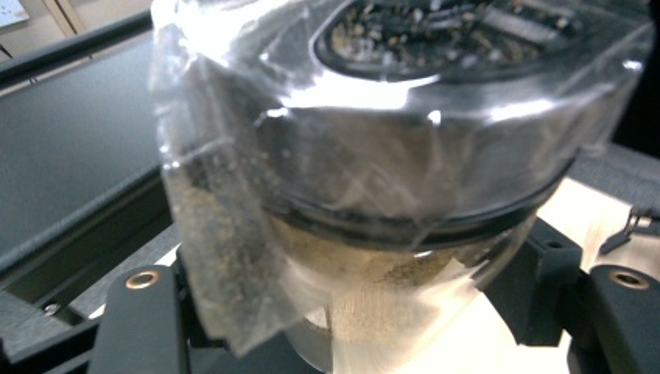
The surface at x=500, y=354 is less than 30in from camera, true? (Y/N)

Y

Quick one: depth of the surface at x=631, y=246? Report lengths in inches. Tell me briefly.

The surface at x=631, y=246 appears at a camera distance of 19.0in.

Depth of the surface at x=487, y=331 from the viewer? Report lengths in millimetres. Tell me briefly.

The surface at x=487, y=331 lies at roughly 410mm from the camera.

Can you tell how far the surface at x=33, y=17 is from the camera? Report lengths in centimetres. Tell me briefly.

The depth of the surface at x=33, y=17 is 148.3cm.

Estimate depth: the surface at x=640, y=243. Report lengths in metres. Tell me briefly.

From where the picture was taken, the surface at x=640, y=243 is about 0.484m away.

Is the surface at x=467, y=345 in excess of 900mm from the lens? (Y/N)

N

